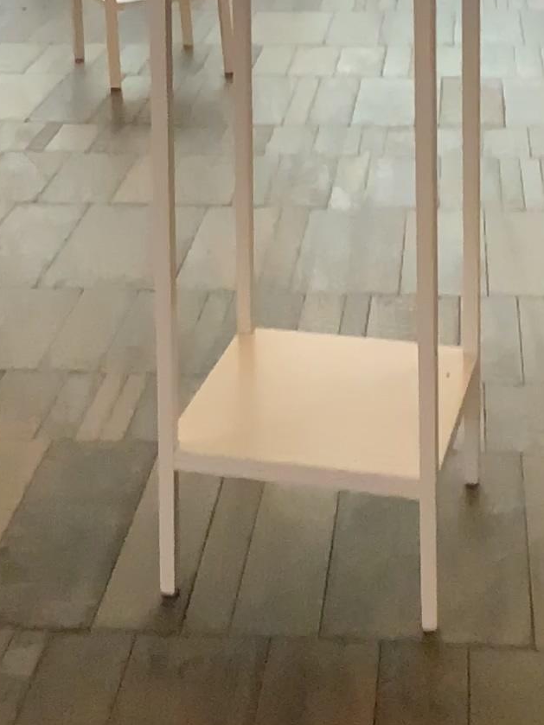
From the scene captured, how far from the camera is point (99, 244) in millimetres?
3773

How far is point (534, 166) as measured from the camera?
4257 mm

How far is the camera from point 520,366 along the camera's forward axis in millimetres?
3095

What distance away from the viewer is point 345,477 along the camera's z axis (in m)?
2.22

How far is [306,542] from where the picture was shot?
8.30 ft

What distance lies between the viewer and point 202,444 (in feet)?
7.60

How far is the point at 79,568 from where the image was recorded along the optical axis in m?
2.49

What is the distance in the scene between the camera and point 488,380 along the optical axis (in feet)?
9.94

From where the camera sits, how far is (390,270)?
11.8ft

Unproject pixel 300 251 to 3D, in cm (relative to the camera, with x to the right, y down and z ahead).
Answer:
(8, -31, 383)
